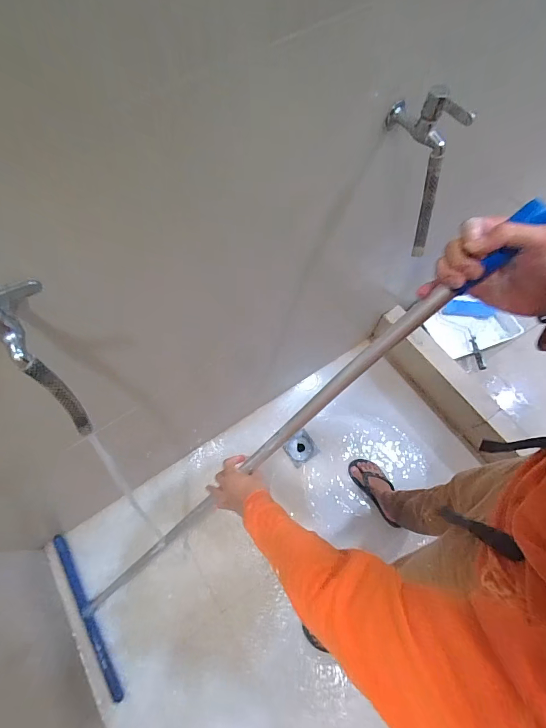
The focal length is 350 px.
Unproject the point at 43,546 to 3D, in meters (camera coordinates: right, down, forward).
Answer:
(-0.795, 0.629, 1.149)

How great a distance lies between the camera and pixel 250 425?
1.376m

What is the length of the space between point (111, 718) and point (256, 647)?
0.466 metres

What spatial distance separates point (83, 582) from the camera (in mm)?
1104

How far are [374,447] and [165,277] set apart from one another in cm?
96.9

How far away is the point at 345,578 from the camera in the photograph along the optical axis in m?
0.311

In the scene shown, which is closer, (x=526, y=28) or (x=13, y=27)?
(x=13, y=27)

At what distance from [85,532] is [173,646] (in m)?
0.477

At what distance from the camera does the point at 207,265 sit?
3.416 ft

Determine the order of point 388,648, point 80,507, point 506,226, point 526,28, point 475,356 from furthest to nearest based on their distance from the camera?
1. point 475,356
2. point 80,507
3. point 526,28
4. point 506,226
5. point 388,648

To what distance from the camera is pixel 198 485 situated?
1.253m

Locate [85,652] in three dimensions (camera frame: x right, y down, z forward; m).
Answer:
(-0.601, 0.922, 1.058)

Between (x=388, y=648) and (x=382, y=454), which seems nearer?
(x=388, y=648)

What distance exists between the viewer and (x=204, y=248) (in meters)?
0.954

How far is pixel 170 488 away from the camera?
1.239 m

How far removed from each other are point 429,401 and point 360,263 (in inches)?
24.75

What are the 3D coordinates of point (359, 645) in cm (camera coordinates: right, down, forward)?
(6.4, 21.1, 25.7)

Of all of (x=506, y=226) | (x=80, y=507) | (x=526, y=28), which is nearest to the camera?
(x=506, y=226)

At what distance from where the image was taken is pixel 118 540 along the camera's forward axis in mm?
1202

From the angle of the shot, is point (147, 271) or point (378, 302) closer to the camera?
point (147, 271)

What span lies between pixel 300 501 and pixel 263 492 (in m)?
0.791

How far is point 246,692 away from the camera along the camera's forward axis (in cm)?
103.7

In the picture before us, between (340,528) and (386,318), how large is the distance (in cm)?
79.7
